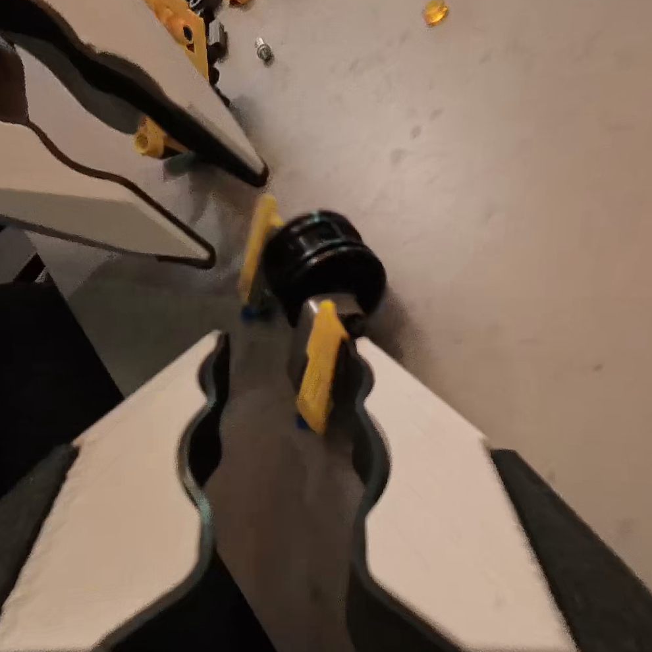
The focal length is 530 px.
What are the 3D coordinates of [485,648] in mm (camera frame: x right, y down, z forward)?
(19, 39, 60)

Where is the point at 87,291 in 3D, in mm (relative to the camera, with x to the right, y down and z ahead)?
(-114, -14, 250)

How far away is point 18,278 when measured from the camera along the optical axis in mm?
438

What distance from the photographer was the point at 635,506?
0.113 m

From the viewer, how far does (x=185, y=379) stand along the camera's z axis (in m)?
0.110

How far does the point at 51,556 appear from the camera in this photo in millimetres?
68

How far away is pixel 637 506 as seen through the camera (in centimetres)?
11.3

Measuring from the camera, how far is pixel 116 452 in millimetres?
88

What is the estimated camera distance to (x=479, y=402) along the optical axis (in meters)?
0.138

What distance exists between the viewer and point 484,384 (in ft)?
0.458

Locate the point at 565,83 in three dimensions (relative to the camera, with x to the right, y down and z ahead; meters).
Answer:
(0.067, -0.066, 0.166)

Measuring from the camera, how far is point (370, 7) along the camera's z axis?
225mm
